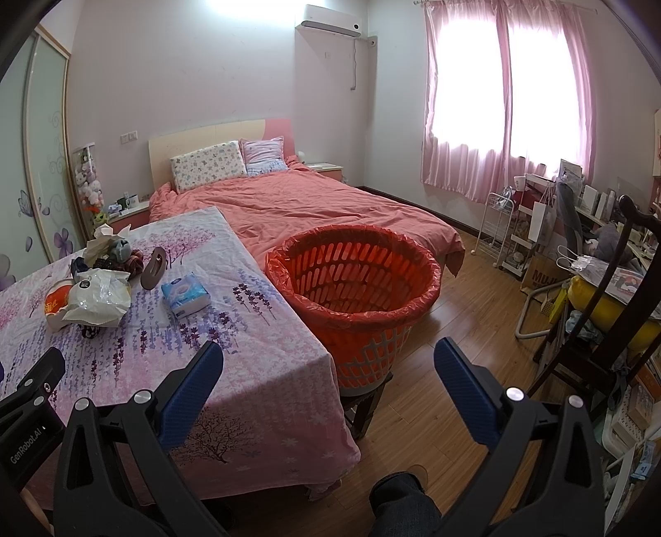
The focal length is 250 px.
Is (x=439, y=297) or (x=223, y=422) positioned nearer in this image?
(x=223, y=422)

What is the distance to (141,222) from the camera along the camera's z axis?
1.677 meters

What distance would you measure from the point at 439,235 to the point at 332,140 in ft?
7.348

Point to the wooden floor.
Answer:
(446, 331)

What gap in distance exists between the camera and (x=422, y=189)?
2651 mm

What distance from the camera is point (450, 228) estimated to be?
4.042ft

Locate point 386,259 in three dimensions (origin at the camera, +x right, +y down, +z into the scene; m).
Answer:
(0.116, -0.021, 0.517)

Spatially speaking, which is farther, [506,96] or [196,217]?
[506,96]

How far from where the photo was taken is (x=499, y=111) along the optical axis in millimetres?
1536

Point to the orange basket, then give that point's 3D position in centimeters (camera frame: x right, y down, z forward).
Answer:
[430, 285], at (14.8, 2.4, 35.7)

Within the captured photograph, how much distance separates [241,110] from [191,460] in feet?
8.881

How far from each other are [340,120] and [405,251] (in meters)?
2.894

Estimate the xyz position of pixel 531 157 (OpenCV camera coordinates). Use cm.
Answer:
(168.8, -93.6, 147.2)

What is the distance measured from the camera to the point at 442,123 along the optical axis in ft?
6.892

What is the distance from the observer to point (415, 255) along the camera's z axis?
44.8 centimetres

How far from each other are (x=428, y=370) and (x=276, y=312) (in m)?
0.980

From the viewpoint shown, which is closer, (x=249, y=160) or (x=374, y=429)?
(x=374, y=429)

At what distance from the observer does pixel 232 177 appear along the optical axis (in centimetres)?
205.1

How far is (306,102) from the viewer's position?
240.8cm
